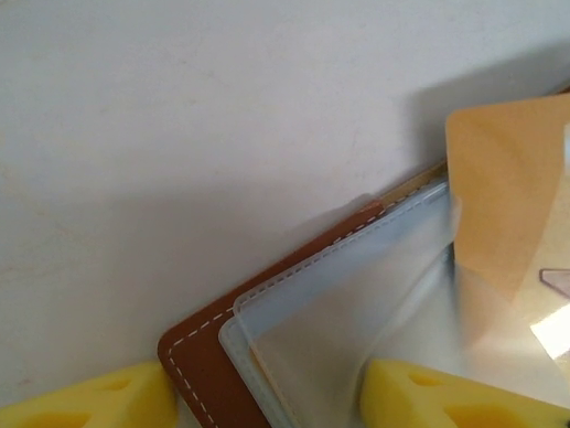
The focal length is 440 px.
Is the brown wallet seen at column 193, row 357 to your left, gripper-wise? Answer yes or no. yes
